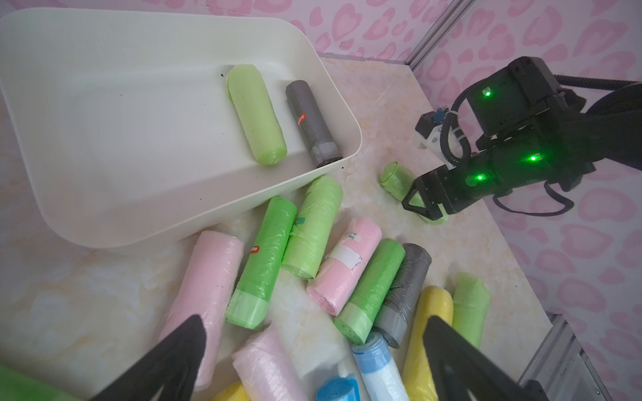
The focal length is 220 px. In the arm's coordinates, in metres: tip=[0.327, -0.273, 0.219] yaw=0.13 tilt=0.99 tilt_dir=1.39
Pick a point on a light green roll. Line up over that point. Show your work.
Light green roll: pixel (246, 85)
Spot straight below the gripper: (247, 320)
Gap right in the picture ≈ -0.040 m
Gap up in the picture ≈ 0.291 m
Picture right, in the arm's axes = (cos(yaw), sin(yaw)) = (cos(0.13), sin(0.13)) = (0.992, 0.130)
Picture up, in the arm's axes = (-sin(yaw), cos(yaw)) = (-0.130, 0.992)
Move = gap right × picture right + gap up × picture up = -0.040 × (0.992, 0.130) + 0.291 × (-0.130, 0.992) = (-0.078, 0.283) m
Target = tip + move = (0.327, -0.273) + (-0.078, 0.283) = (0.249, 0.010) m
Distance to move = √((-0.078)² + 0.283²) = 0.294 m
Already lined up (within 0.02 m)? 0.294 ≥ 0.02, so no
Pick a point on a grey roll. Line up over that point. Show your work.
Grey roll: pixel (322, 146)
Spot straight below the gripper: (247, 320)
Gap right in the picture ≈ 0.085 m
Gap up in the picture ≈ 0.228 m
Picture right, in the arm's axes = (cos(yaw), sin(yaw)) = (cos(0.13), sin(0.13)) = (0.992, 0.130)
Picture up, in the arm's axes = (-sin(yaw), cos(yaw)) = (-0.130, 0.992)
Move = gap right × picture right + gap up × picture up = 0.085 × (0.992, 0.130) + 0.228 × (-0.130, 0.992) = (0.055, 0.237) m
Target = tip + move = (0.327, -0.273) + (0.055, 0.237) = (0.382, -0.036) m
Distance to move = √(0.055² + 0.237²) = 0.243 m
Already lined up (within 0.02 m)? 0.243 ≥ 0.02, so no
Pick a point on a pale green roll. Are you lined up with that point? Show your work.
Pale green roll: pixel (471, 299)
Spot straight below the gripper: (247, 320)
Gap right in the picture ≈ 0.351 m
Gap up in the picture ≈ 0.023 m
Picture right, in the arm's axes = (cos(yaw), sin(yaw)) = (cos(0.13), sin(0.13)) = (0.992, 0.130)
Picture up, in the arm's axes = (-sin(yaw), cos(yaw)) = (-0.130, 0.992)
Move = gap right × picture right + gap up × picture up = 0.351 × (0.992, 0.130) + 0.023 × (-0.130, 0.992) = (0.345, 0.068) m
Target = tip + move = (0.327, -0.273) + (0.345, 0.068) = (0.672, -0.205) m
Distance to move = √(0.345² + 0.068²) = 0.352 m
Lined up (within 0.02 m)? 0.352 ≥ 0.02, so no
